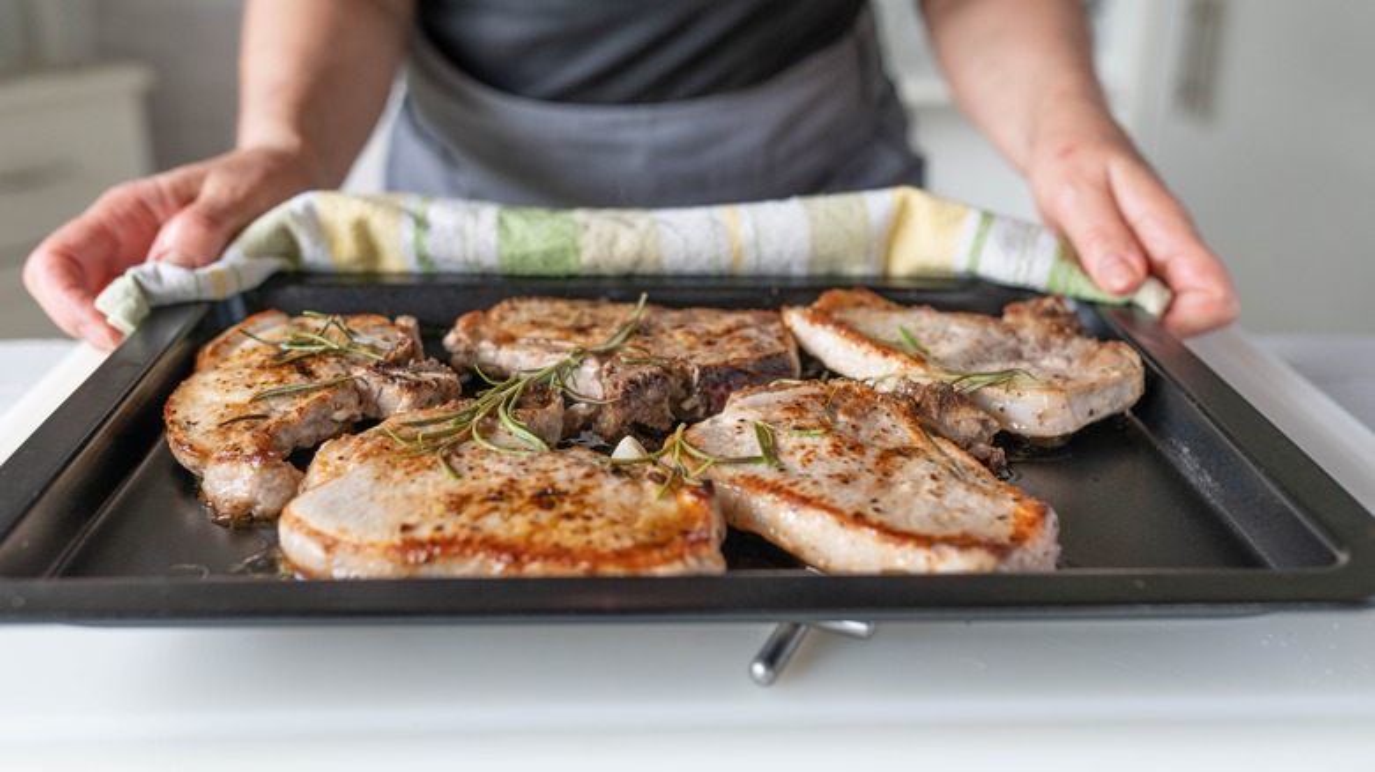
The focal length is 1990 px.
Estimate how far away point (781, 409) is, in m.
0.648
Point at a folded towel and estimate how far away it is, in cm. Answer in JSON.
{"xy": [624, 249], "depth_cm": 78.7}
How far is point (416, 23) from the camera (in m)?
0.968
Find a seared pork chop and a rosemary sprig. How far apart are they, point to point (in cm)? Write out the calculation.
Seared pork chop: pixel (490, 508), depth ~ 58.1 cm
Rosemary sprig: pixel (508, 402), depth ~ 65.3 cm
Difference across the image ~ 3.0 cm
Depth difference = 65.3 - 58.1 = 7.2 cm
Total distance = sqrt(difference across the image**2 + depth difference**2) = sqrt(3.0**2 + 7.2**2) = 7.8 cm
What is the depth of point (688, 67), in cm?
93.9
